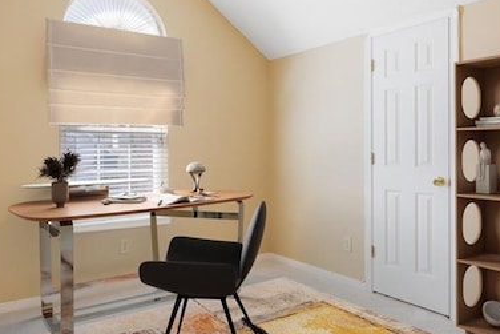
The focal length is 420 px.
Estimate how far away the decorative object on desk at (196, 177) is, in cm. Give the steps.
Opposite edges: (191, 162), (201, 192)
Physical size ≈ 25.9 cm
Size in pixels = √((201 − 191)² + (192 − 162)²) = 32 px
Distance from the camera = focal length × physical size ÷ size in pixels = 420 × 25.9 ÷ 32 = 339.9 cm
